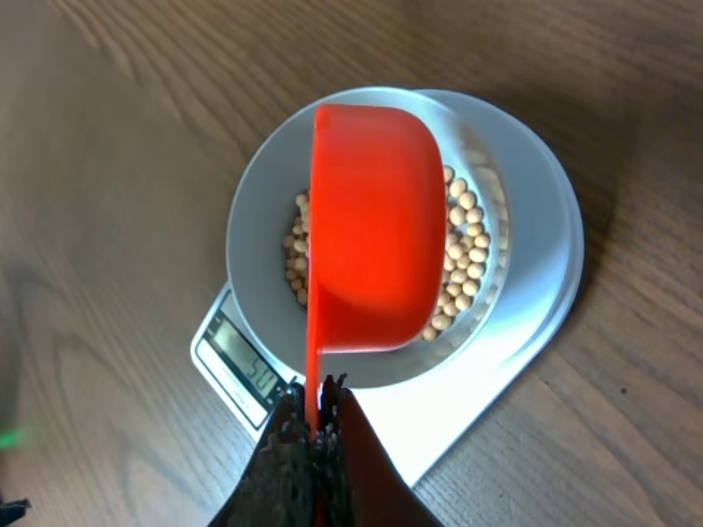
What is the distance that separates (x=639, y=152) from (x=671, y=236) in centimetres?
4.0

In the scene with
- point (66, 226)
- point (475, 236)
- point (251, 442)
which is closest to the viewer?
point (475, 236)

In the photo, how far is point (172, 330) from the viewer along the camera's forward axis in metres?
0.326

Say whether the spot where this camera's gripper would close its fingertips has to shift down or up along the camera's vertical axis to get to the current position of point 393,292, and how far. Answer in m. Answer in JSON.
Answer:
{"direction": "up", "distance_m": 0.029}

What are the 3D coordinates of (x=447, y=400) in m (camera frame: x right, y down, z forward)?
(0.044, 0.063, 0.225)

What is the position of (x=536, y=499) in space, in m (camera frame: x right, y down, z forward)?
(0.085, 0.110, 0.229)

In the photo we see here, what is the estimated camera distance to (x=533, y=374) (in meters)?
0.234

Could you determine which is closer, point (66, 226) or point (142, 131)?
point (142, 131)

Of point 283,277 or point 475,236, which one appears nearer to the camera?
point 475,236

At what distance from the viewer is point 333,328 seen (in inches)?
3.59

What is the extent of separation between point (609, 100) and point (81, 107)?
39.3 cm

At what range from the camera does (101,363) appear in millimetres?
353

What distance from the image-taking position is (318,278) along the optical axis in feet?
0.292

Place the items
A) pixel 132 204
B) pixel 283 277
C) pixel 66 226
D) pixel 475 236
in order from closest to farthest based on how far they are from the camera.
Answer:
pixel 475 236 → pixel 283 277 → pixel 132 204 → pixel 66 226

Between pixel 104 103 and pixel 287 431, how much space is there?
39.1cm

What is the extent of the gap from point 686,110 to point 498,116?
8.2 centimetres

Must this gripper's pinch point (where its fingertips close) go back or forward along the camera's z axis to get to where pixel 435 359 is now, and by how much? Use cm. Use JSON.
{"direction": "forward", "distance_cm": 8.0}

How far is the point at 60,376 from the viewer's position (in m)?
0.372

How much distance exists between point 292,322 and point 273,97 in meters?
0.167

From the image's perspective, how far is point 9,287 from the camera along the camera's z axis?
41.2cm

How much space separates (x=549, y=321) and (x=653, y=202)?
0.236ft

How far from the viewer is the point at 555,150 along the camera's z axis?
0.239m

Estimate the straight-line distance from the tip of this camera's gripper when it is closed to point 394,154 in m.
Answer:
0.059

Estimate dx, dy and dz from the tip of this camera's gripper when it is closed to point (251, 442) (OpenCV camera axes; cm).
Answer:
(-5.3, 7.8, 19.9)

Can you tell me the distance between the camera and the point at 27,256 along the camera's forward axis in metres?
0.405

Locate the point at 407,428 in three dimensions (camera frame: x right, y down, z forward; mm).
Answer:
(26, 79, 232)

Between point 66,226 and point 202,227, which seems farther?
point 66,226
